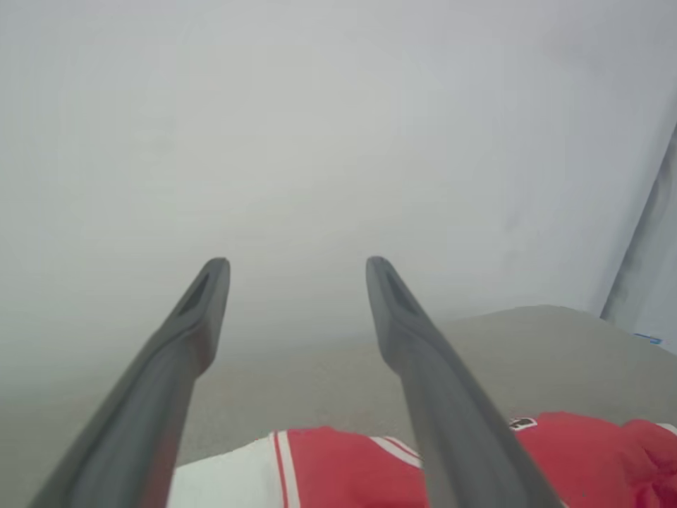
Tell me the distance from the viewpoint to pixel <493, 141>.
The depth is 685 mm.
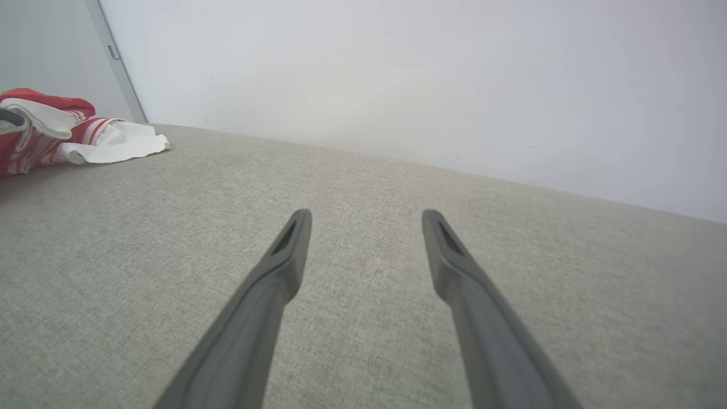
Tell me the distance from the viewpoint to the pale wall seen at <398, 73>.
The depth is 482 mm.
